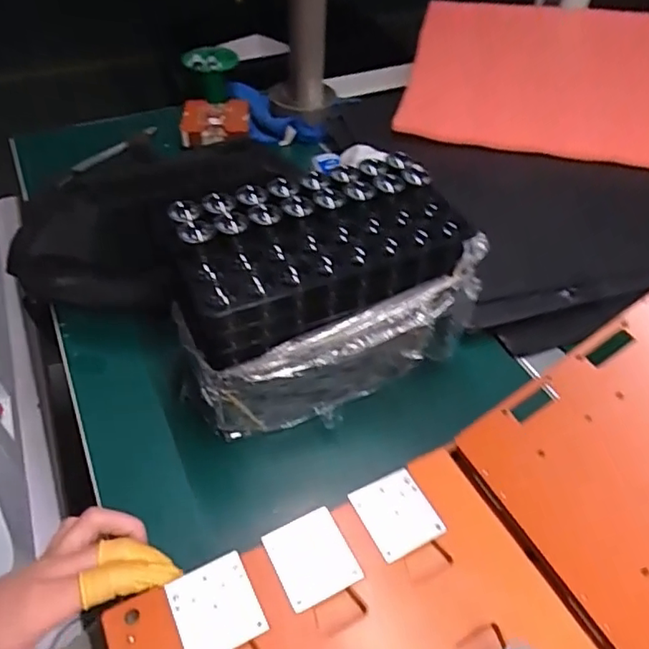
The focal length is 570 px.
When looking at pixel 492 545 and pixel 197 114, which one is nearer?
pixel 492 545

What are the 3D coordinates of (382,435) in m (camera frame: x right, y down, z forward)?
(0.047, 0.089, 0.459)

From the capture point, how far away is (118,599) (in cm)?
31.7

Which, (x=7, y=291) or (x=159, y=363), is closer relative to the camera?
(x=159, y=363)

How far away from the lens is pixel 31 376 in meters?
0.738

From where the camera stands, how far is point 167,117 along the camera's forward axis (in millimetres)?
699

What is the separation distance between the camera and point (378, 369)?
1.342 ft

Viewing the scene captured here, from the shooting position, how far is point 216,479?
17.12 inches

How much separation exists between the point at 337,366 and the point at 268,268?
83mm

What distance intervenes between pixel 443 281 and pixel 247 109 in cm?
42.7

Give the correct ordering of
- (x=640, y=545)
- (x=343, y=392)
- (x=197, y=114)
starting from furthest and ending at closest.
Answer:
(x=197, y=114), (x=343, y=392), (x=640, y=545)

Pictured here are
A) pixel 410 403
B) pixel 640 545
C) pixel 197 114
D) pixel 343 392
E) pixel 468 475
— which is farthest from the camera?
pixel 197 114

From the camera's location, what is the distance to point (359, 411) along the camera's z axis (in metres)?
0.446

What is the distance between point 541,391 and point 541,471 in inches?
2.01

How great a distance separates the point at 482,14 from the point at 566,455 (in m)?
0.696

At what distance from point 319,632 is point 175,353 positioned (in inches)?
9.19

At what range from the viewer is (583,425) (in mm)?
355

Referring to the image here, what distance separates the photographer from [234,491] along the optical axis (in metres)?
0.437

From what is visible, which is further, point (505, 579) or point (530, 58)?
point (530, 58)

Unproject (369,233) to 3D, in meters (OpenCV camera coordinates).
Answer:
(0.030, -0.061, 0.382)

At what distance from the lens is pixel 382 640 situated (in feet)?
1.023

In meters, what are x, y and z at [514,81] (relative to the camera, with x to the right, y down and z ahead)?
(0.270, -0.346, 0.815)

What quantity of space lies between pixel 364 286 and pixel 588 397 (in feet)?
0.514
